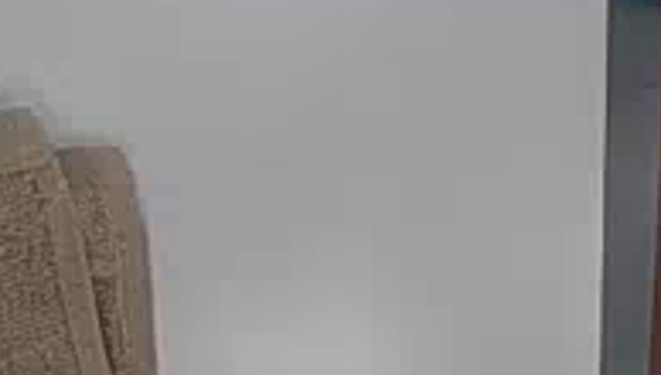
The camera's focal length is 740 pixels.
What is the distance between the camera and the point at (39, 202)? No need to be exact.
around 0.19 m

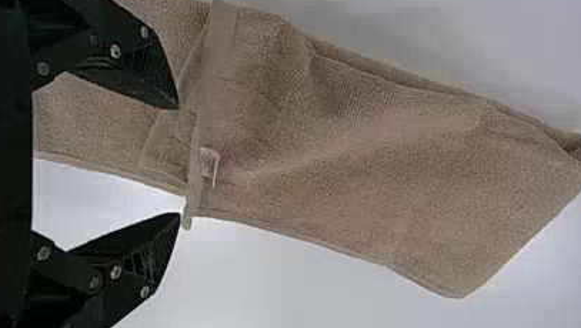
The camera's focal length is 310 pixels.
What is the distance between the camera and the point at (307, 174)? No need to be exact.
around 0.27 m

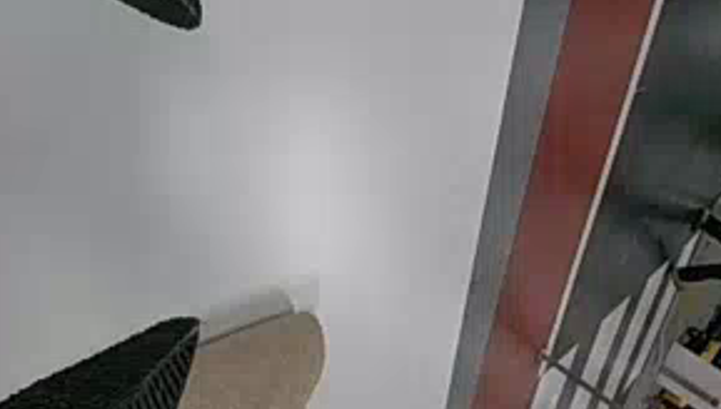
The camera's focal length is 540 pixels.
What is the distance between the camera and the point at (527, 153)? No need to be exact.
around 2.24 m

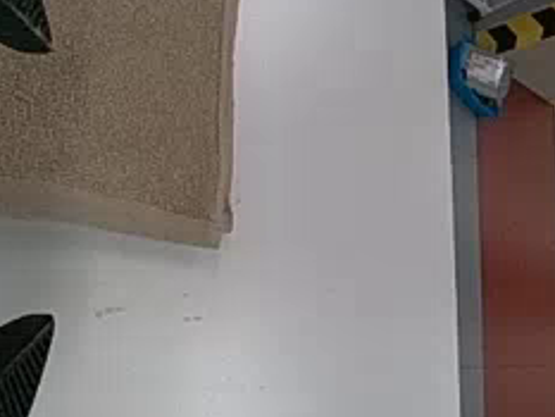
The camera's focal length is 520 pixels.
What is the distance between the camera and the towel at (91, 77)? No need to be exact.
around 0.25 m

